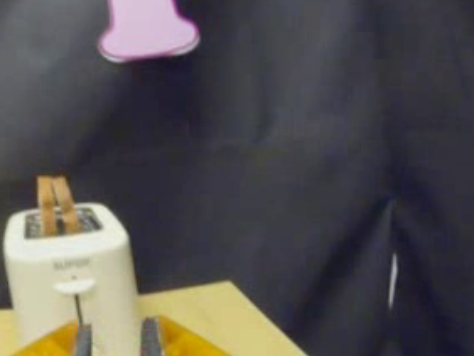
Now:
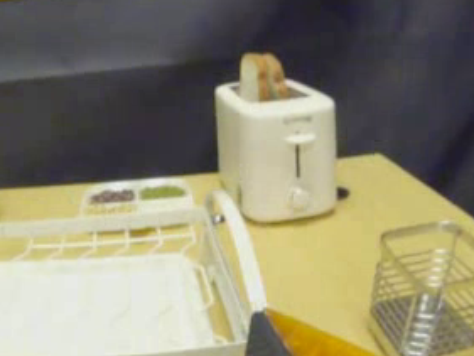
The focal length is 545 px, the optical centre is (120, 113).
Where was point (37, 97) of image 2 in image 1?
out of view
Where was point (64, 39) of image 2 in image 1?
out of view
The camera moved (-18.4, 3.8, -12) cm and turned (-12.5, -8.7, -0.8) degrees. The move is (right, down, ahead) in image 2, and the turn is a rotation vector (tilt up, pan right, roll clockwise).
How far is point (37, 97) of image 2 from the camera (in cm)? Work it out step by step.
Same point in image 1: out of view, so can't triangulate
Depth by eye ≈ 96.8 cm
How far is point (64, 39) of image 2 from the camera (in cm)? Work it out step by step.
Same point in image 1: out of view, so can't triangulate
Depth by eye ≈ 95.7 cm
